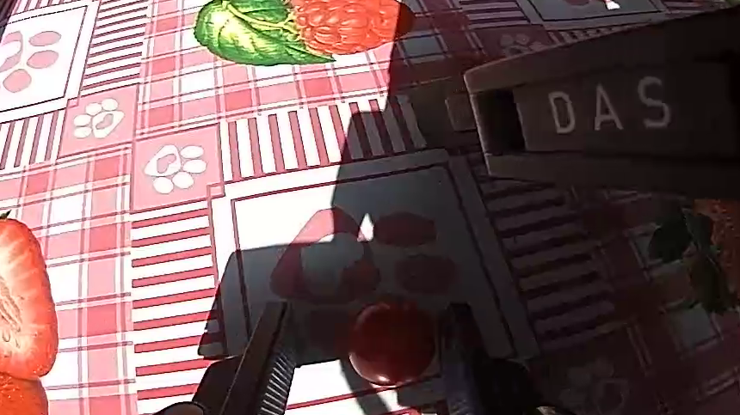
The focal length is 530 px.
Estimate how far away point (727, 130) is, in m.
0.04
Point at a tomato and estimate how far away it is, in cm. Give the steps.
Pixel: (390, 340)
Edge pixels: (388, 389), (398, 298)
Apparent size = √((398 − 388)² + (389 − 298)²) = 92 px
Actual size ≈ 2.1 cm
Depth = focal length × actual size / apparent size = 530 × 2.1 / 92 = 12.1 cm
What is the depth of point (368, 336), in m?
0.12
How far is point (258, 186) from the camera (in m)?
0.15
